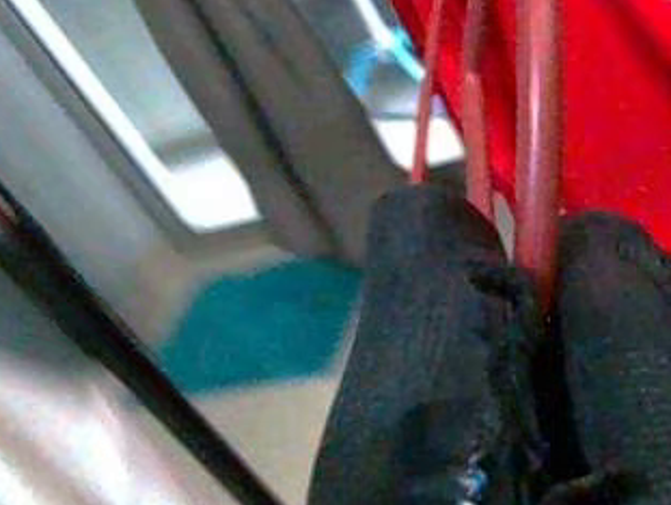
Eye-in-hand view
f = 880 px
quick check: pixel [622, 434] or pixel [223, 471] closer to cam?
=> Pixel [622, 434] is closer to the camera.
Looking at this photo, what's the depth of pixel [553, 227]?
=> That's 0.081m.
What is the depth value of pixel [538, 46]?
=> The camera is 0.083m from pixel [538, 46].
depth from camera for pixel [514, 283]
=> Looks like 0.073m.
